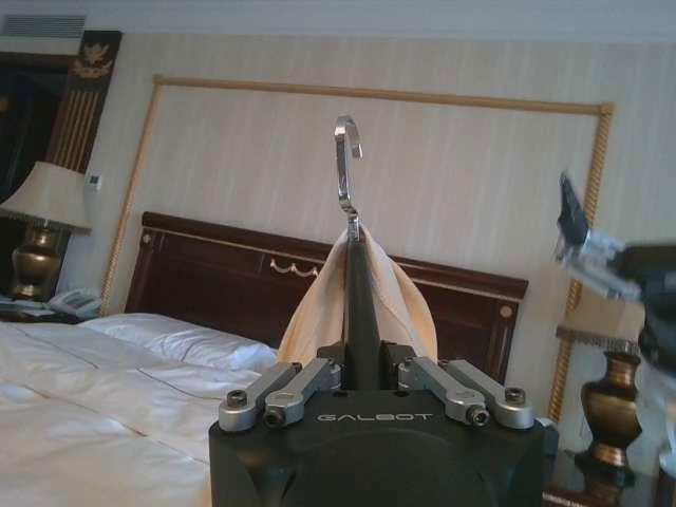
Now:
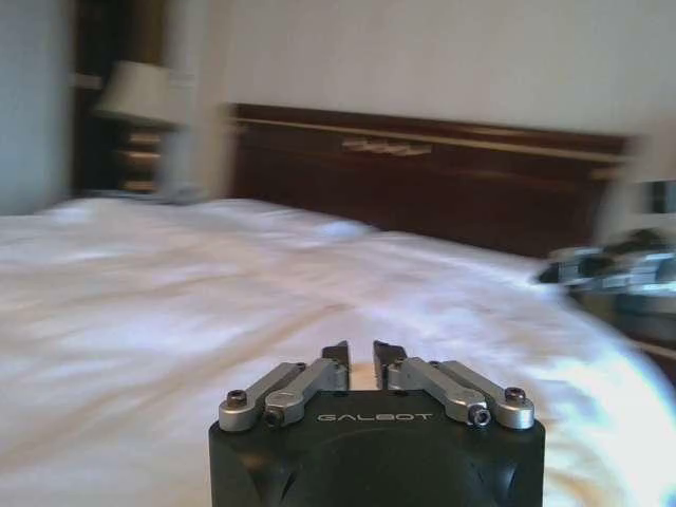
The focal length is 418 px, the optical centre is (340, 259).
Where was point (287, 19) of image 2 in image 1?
[209, 140]
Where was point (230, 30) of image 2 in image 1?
[150, 141]
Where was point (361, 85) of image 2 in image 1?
[278, 208]
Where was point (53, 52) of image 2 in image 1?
out of view
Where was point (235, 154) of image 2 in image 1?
[139, 263]
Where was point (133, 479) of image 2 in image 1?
out of view
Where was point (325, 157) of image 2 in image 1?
[237, 275]
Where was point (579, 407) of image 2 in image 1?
out of view
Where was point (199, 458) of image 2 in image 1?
out of view
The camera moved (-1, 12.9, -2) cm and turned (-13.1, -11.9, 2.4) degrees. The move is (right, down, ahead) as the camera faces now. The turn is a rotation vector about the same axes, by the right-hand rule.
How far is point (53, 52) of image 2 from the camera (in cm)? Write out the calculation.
In image 1: out of view, so can't triangulate
Estimated depth ≈ 303.2 cm
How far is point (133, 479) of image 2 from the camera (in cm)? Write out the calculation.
In image 1: out of view, so can't triangulate
Estimated depth ≈ 35.9 cm
